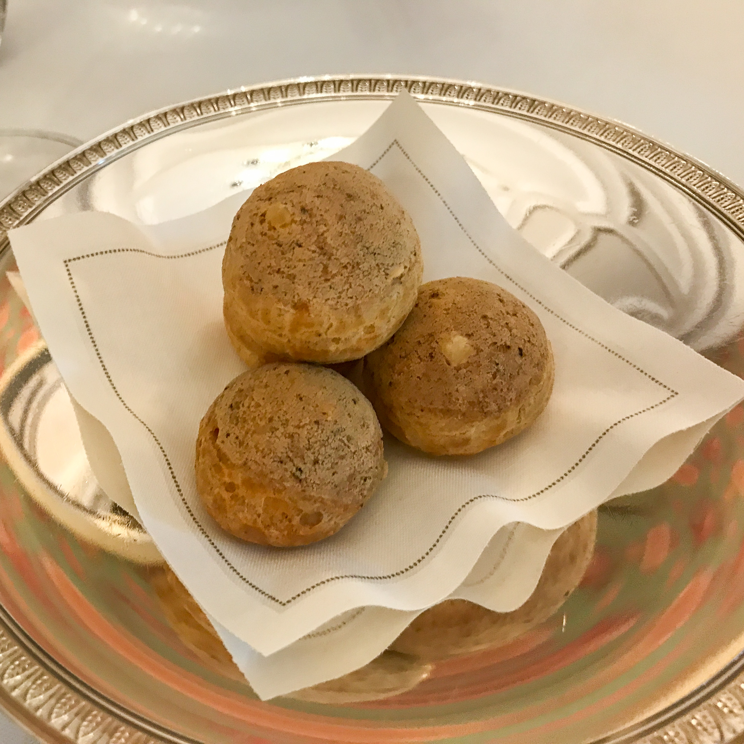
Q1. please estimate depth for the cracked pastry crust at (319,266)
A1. 0.218 meters

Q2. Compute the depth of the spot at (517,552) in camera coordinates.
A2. 0.224 meters

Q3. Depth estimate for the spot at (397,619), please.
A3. 0.209 meters

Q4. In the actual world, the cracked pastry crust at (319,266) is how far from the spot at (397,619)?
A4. 0.072 meters

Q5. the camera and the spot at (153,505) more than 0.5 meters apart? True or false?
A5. false

